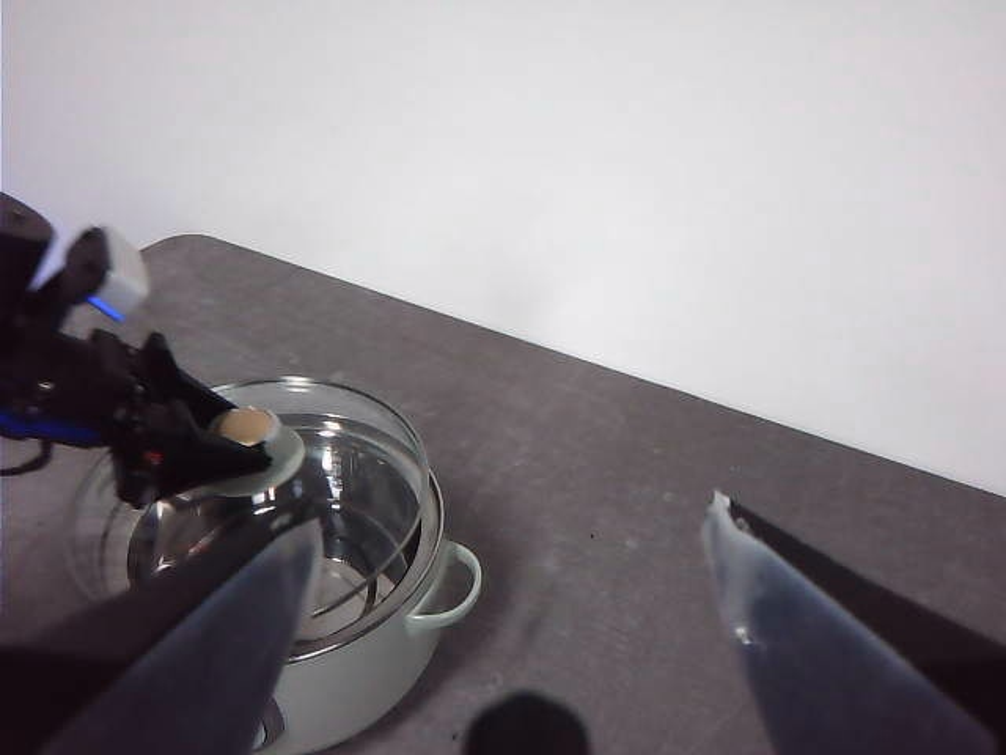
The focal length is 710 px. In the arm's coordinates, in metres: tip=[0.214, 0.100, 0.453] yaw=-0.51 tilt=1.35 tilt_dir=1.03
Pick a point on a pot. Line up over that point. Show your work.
Pot: pixel (428, 604)
Where the gripper would land: below the image
Offset right in the image ≈ -0.012 m
Offset up in the image ≈ 0.222 m
Image right, in the arm's axes = (cos(yaw), sin(yaw)) = (cos(-0.51), sin(-0.51)) = (0.873, -0.488)
Image up, in the arm's axes = (-sin(yaw), cos(yaw)) = (0.488, 0.873)
Move = offset right × image right + offset up × image up = -0.012 × (0.873, -0.488) + 0.222 × (0.488, 0.873) = (0.098, 0.200) m
Target = tip + move = (0.214, 0.100) + (0.098, 0.200) = (0.312, 0.300) m
Length of the move = √(0.098² + 0.200²) = 0.223 m
Lined up before the move (within 0.02 m)? 0.223 ≥ 0.02, so no
